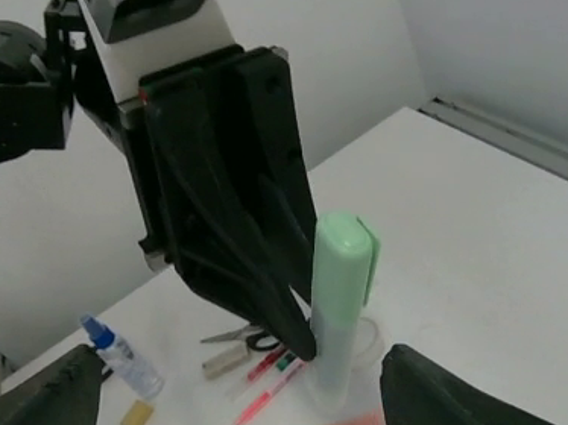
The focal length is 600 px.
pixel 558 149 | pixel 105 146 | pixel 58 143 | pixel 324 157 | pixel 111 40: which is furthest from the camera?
pixel 324 157

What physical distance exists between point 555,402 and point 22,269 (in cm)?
69.2

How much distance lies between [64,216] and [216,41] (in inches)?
24.98

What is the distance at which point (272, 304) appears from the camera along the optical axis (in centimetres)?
25.0

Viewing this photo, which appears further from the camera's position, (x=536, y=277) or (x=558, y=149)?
(x=558, y=149)

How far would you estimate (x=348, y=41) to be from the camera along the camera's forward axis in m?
0.896

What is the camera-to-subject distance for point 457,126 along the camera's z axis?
32.47 inches

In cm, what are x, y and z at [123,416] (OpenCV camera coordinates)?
(-17.8, 22.7, 63.8)

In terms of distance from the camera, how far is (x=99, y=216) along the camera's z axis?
2.767 feet

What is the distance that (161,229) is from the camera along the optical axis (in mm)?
280

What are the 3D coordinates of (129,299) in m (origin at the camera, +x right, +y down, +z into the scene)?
(-0.213, 0.120, 0.805)

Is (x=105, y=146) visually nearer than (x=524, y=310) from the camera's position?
No

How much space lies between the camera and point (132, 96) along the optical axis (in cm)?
24.8

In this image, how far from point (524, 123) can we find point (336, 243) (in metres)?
0.663

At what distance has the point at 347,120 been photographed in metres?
0.949

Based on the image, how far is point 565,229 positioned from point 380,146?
11.81 inches

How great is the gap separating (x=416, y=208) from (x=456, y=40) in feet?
0.869

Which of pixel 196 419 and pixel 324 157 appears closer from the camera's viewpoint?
pixel 196 419

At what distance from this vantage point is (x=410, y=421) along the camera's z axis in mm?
121

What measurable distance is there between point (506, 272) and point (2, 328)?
2.277ft

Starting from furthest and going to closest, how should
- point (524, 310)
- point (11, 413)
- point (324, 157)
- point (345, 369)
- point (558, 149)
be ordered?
1. point (324, 157)
2. point (558, 149)
3. point (524, 310)
4. point (345, 369)
5. point (11, 413)

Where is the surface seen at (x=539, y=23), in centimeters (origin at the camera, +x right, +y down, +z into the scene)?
(27.2, -20.0, 67.0)

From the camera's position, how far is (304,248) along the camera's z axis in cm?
26.0
